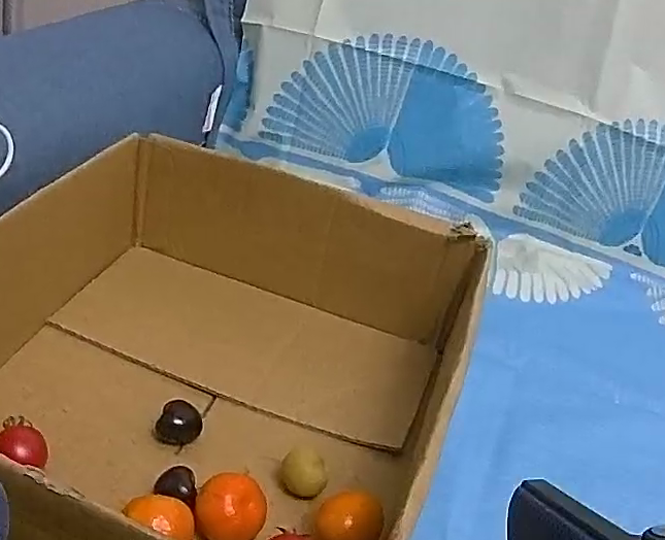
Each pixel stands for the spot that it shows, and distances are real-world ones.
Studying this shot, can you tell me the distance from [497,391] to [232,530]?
0.29 meters

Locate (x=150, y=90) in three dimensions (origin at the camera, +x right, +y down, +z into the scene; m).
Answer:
(-0.171, -0.172, 0.708)

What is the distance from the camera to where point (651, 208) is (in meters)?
0.79

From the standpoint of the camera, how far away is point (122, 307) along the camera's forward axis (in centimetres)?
55.5

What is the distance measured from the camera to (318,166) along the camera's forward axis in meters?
0.87

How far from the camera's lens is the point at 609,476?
0.53 m

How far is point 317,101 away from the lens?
84.7cm

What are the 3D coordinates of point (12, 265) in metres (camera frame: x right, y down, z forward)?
(-0.201, -0.004, 0.459)

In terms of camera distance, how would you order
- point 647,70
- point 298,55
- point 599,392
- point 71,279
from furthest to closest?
point 298,55, point 647,70, point 599,392, point 71,279

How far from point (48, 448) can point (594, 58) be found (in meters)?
0.65

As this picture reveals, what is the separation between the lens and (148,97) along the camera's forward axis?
27.69 inches

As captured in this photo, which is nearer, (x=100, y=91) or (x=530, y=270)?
(x=100, y=91)

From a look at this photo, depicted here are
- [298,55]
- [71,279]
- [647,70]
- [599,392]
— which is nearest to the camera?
[71,279]

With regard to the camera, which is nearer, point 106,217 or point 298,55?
point 106,217

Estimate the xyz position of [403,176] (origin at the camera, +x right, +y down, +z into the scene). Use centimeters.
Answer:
(7.9, -10.3, 85.2)

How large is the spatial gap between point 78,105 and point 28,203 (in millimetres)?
172

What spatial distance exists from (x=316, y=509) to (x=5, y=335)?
0.750 feet

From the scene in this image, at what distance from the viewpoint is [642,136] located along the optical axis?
2.536 ft

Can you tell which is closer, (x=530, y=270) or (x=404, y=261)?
(x=404, y=261)

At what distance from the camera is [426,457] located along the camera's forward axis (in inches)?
13.31

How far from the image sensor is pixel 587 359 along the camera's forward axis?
2.171 ft

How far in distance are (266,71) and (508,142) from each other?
0.28 m

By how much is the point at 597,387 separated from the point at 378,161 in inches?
14.19
